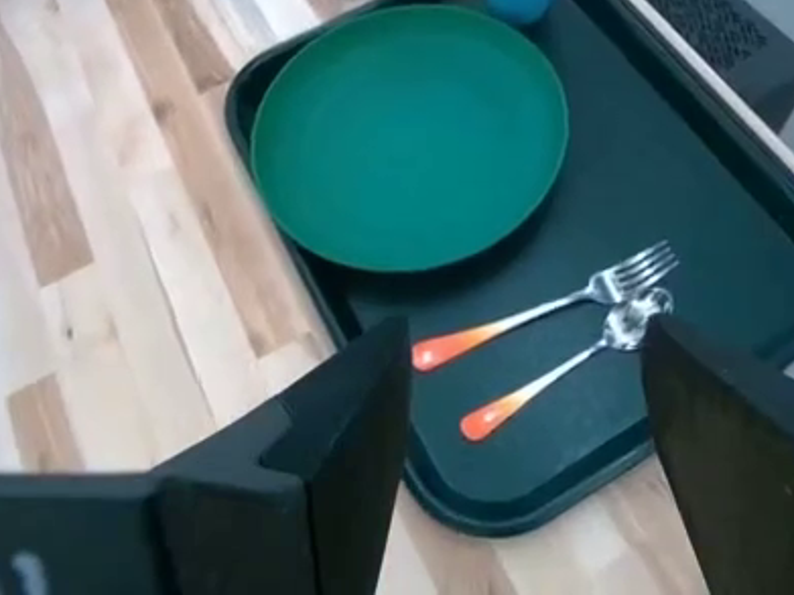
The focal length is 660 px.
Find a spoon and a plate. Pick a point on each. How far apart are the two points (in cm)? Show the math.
Spoon: pixel (628, 317), depth: about 47.7 cm
Plate: pixel (411, 128), depth: about 56.3 cm
Difference in the image plane: about 22.4 cm
Depth difference = 56.3 - 47.7 = 8.6 cm
Straight-line distance = sqrt(difference in the image plane^2 + depth difference^2) = sqrt(22.4^2 + 8.6^2) = 24.0 cm
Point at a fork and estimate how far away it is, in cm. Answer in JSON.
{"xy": [632, 277], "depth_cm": 49.2}
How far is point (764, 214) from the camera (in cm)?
51.2
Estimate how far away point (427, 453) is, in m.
0.444
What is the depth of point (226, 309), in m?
0.503
